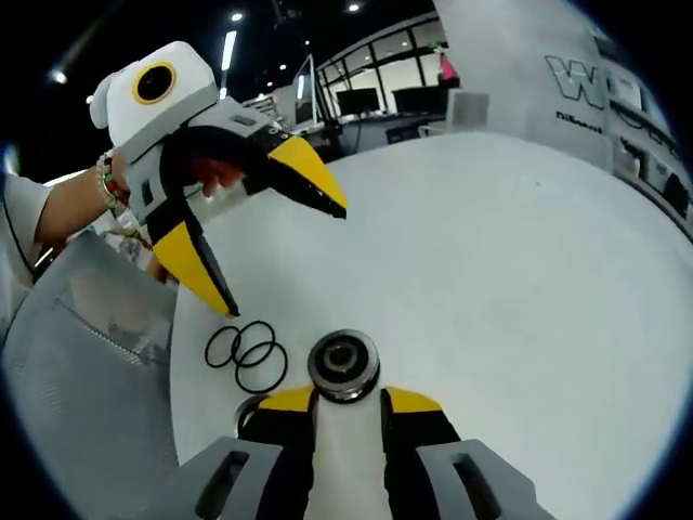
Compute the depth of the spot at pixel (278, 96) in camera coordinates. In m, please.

3.781 meters

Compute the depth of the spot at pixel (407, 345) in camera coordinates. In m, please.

0.142 meters

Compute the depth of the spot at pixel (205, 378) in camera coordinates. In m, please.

0.148 meters

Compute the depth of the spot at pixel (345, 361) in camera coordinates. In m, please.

0.121 meters

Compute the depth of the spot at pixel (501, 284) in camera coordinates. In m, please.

0.158 meters

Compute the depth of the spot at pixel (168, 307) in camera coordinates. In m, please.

0.252 meters

